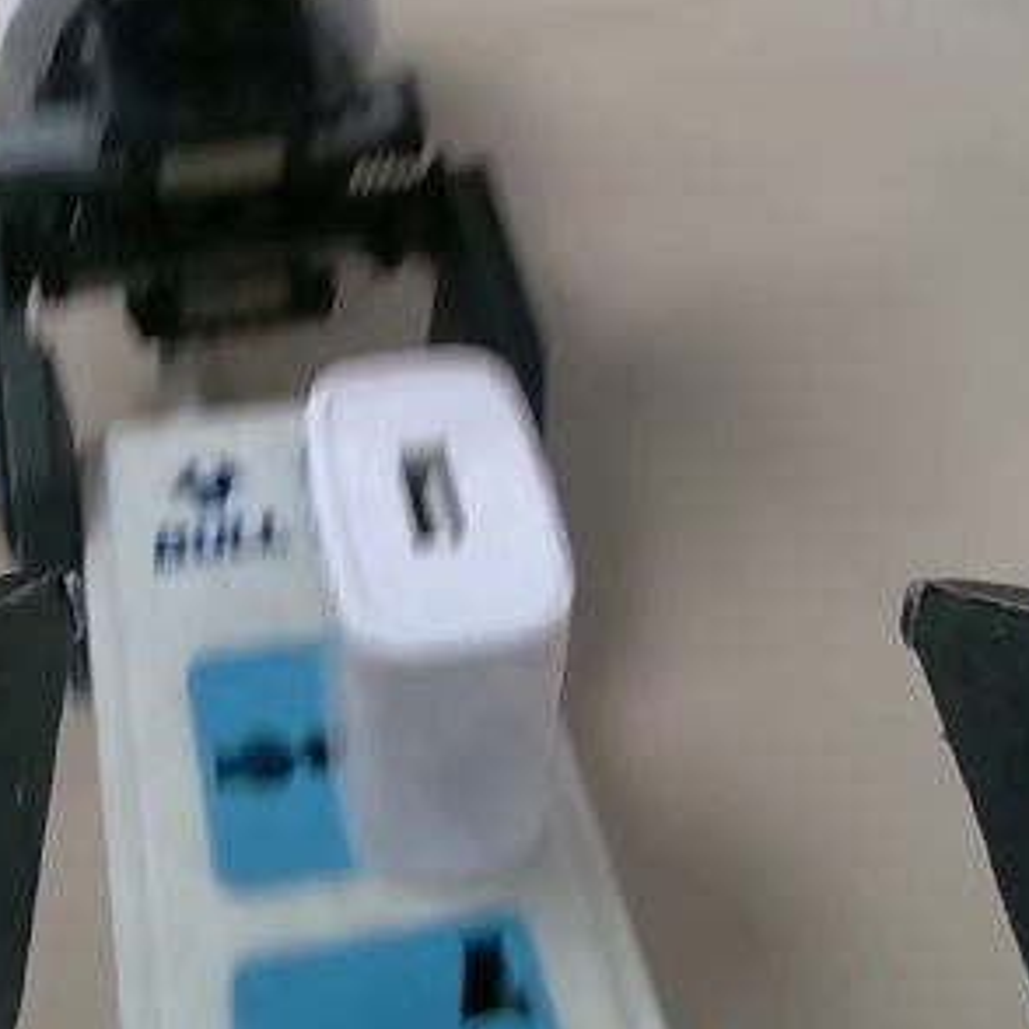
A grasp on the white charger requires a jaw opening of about 0.9 inches.
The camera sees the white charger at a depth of 5.8 inches.
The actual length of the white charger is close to 2.4 inches.
